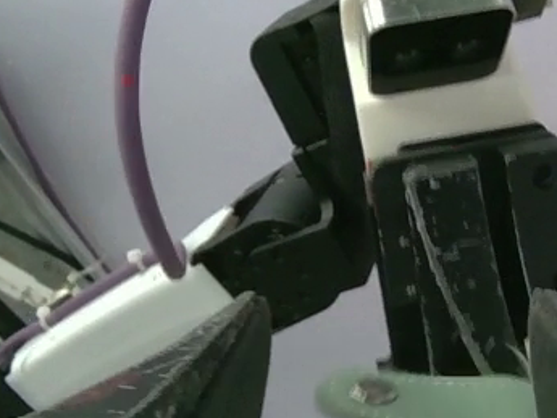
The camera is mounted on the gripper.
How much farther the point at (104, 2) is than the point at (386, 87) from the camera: 17.4 inches.
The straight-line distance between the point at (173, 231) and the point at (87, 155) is 4.3 inches.
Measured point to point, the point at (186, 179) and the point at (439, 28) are 21.6 inches apart.
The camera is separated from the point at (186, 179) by 28.4 inches.
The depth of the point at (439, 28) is 7.4 inches.
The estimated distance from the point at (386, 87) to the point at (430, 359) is 3.4 inches.
